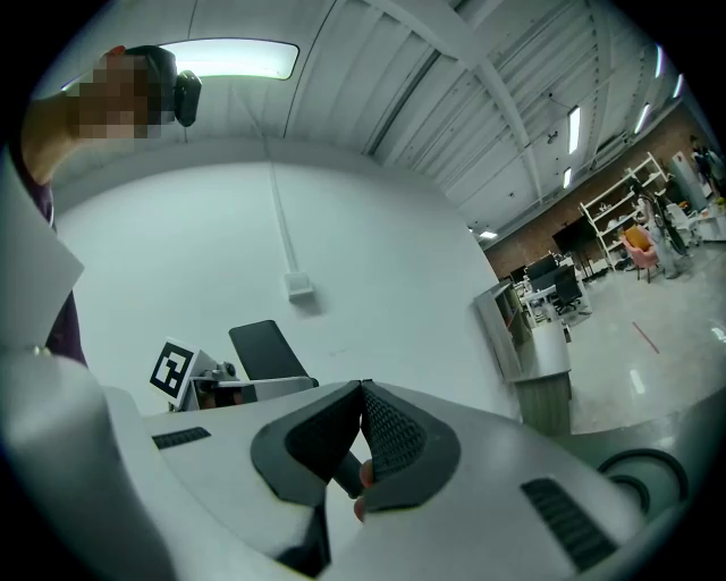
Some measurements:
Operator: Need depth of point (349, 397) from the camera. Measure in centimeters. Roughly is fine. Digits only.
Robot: 9
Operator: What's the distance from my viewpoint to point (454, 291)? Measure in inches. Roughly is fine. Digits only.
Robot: 42
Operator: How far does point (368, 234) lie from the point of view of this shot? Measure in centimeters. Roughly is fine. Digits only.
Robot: 89
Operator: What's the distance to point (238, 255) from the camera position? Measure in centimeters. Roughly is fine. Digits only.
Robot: 54
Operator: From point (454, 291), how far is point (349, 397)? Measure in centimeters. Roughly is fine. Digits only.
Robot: 115
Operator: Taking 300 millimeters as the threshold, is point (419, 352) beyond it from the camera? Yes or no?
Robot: Yes.
